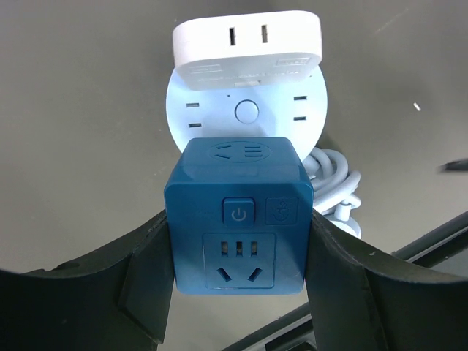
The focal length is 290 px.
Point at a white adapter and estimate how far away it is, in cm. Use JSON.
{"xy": [256, 49], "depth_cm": 11.4}
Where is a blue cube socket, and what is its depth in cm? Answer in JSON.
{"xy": [239, 193], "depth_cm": 11.0}
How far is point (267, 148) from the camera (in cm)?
13.9
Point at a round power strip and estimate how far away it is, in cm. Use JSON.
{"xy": [289, 110], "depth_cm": 17.8}
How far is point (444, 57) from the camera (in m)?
0.198
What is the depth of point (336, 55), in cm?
19.5
